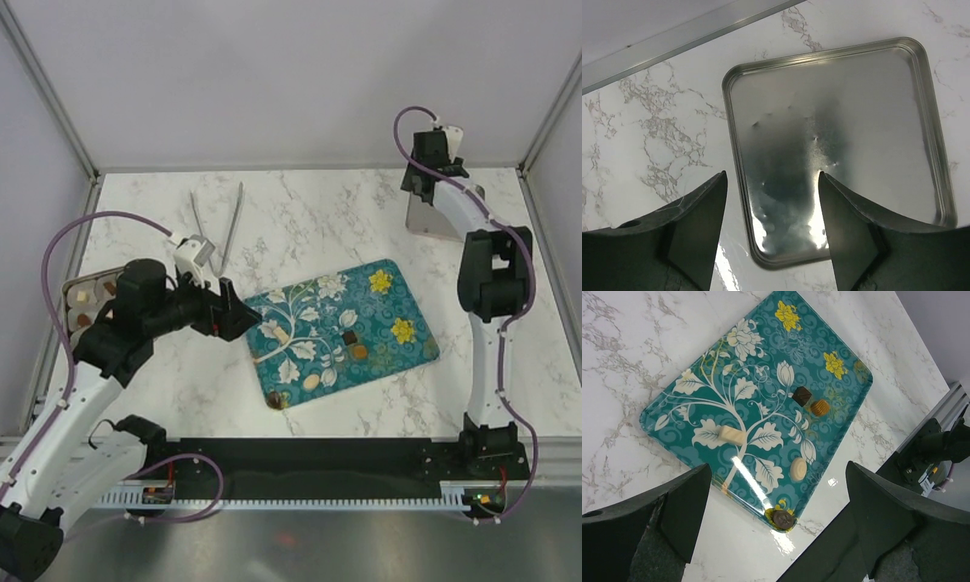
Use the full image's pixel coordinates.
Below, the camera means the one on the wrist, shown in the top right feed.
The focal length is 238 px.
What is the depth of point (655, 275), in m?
0.063
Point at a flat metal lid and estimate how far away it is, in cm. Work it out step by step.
Position in the image: (837, 109)
Edges: (736, 171), (942, 135)
Apparent span = √((942 - 736)² + (171 - 135)²) = 209 px
Physical span ≈ 19.5 cm
Depth = focal length × physical span / apparent span = 238 × 19.5 / 209 = 22.2 cm
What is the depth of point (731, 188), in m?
0.221
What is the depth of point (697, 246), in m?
0.094
